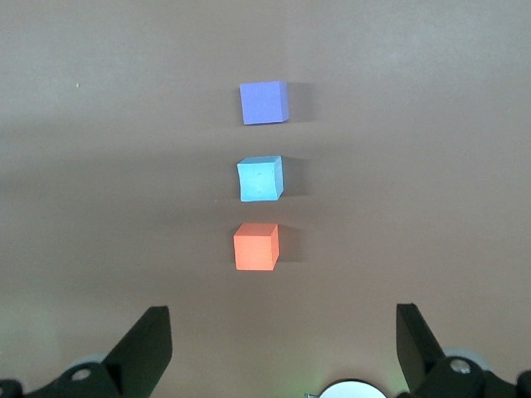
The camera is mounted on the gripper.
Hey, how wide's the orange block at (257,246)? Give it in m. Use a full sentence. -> The span of the orange block at (257,246) from edge to edge is 0.071 m.
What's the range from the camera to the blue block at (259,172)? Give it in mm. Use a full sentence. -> The distance from the camera to the blue block at (259,172) is 592 mm.
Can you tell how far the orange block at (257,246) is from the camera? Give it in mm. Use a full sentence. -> In this image, the depth of the orange block at (257,246) is roughly 621 mm.
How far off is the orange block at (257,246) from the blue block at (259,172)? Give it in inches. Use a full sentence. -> In the real scene, the blue block at (259,172) and the orange block at (257,246) are separated by 4.9 in, point to point.
